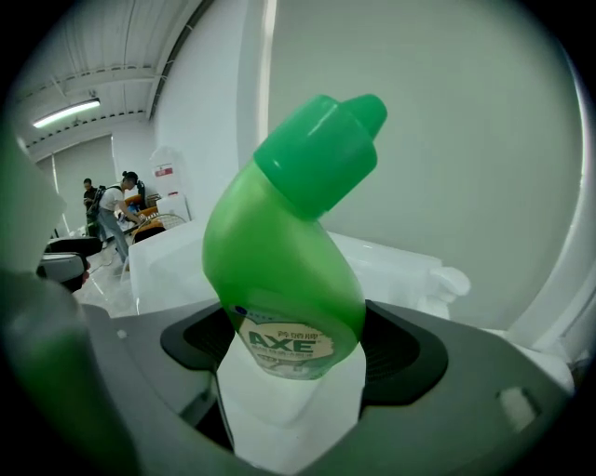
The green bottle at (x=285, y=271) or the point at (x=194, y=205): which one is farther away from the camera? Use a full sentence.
Measured from the camera, the farther of the green bottle at (x=285, y=271) and the point at (x=194, y=205) is the point at (x=194, y=205).
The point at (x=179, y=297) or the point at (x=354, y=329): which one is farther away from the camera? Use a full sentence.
Measured from the camera, the farther of the point at (x=179, y=297) and the point at (x=354, y=329) is the point at (x=179, y=297).
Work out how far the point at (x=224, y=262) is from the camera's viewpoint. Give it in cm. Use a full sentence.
In camera coordinates, the point at (x=224, y=262) has a depth of 6.2 cm.
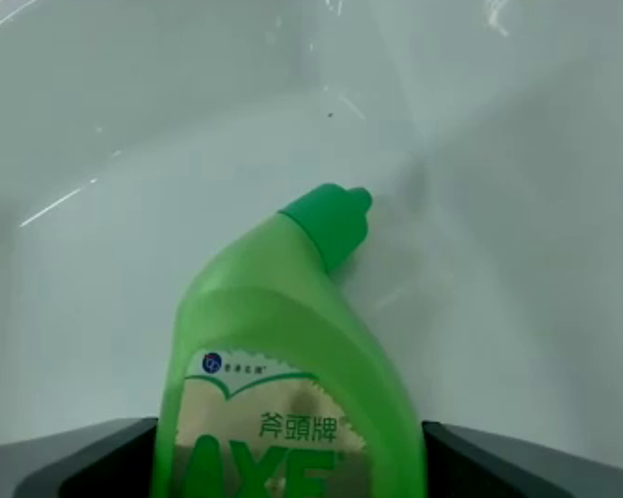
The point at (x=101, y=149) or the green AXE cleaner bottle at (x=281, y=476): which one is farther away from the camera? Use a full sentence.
Measured from the camera, the farther of the point at (x=101, y=149) and the green AXE cleaner bottle at (x=281, y=476) is the point at (x=101, y=149).
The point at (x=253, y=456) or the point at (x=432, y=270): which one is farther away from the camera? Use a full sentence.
Measured from the camera, the farther of the point at (x=253, y=456) and the point at (x=432, y=270) is the point at (x=432, y=270).
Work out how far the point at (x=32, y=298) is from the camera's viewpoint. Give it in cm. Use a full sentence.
In camera coordinates, the point at (x=32, y=298) has a depth of 11.5 cm.
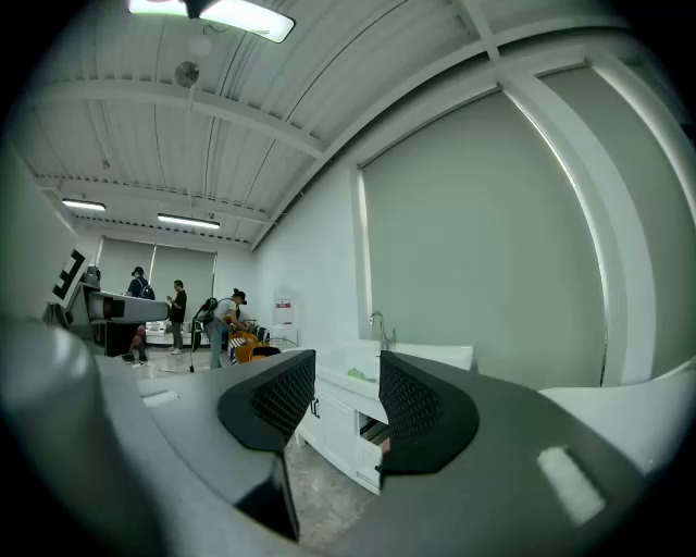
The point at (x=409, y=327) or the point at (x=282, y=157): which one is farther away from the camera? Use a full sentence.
Measured from the camera, the farther of the point at (x=409, y=327) and the point at (x=282, y=157) is the point at (x=282, y=157).
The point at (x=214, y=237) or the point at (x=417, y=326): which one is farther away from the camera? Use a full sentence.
Measured from the camera, the farther of the point at (x=214, y=237) and the point at (x=417, y=326) is the point at (x=214, y=237).
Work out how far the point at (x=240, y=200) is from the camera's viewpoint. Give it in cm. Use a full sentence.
In camera coordinates, the point at (x=240, y=200) has a depth of 239.0 cm.
